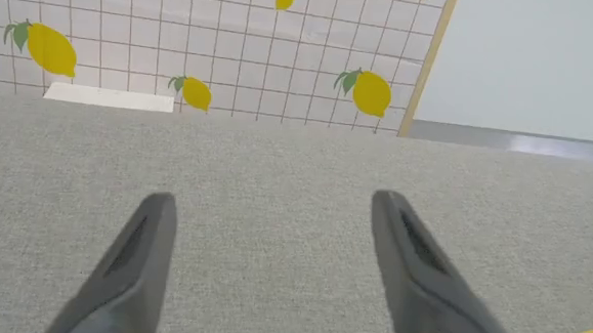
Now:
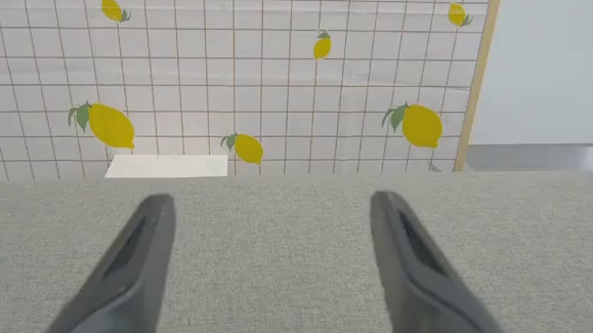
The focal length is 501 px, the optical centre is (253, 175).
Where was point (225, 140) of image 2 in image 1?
[173, 82]
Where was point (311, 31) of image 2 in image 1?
out of view
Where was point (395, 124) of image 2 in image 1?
[347, 88]
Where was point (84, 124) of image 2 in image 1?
[21, 44]
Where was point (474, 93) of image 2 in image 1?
[426, 68]
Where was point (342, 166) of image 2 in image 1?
[289, 124]
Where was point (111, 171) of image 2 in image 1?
[48, 96]
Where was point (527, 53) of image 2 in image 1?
[480, 37]
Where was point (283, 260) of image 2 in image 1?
[231, 201]
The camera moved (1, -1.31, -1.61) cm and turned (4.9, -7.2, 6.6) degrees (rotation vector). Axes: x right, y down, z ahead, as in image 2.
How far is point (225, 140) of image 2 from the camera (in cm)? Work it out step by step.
Same point in image 1: (173, 82)
Lens distortion: small
Corrected for the turn = (173, 82) rotated by (-4.9, 7.2, -6.6) degrees = (230, 133)
Parallax in y = 133 - 140 = -7 px, too small to triangulate
Depth ≈ 95.7 cm
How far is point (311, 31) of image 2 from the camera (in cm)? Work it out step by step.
Same point in image 1: out of view, so can't triangulate
Depth ≈ 86.5 cm
